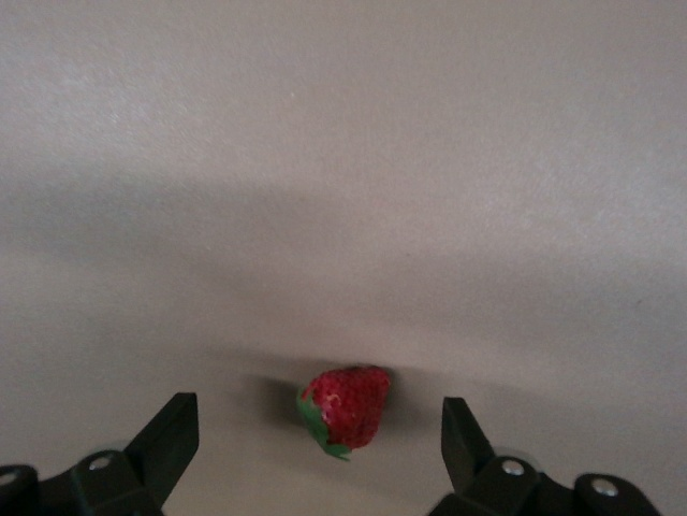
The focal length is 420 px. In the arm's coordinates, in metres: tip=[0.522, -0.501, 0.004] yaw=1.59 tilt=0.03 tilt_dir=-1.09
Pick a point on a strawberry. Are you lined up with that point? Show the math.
Strawberry: at (341, 402)
Where the gripper would land: (320, 420)
Error right in the picture: about 0.009 m
Error up in the picture: about 0.013 m
Picture right, in the arm's axes = (cos(yaw), sin(yaw)) = (cos(1.59), sin(1.59)) = (-0.019, 1.000)
Picture up, in the arm's axes = (-sin(yaw), cos(yaw)) = (-1.000, -0.019)
Move = error right * picture right + error up * picture up = 0.009 * (-0.019, 1.000) + 0.013 * (-1.000, -0.019) = (-0.013, 0.009) m
Goal = tip + move = (0.522, -0.501) + (-0.013, 0.009) = (0.509, -0.492) m
Length of the move = sqrt((-0.013)^2 + 0.009^2) = 0.016 m
Lined up (within 0.02 m)? 0.016 < 0.02, so yes
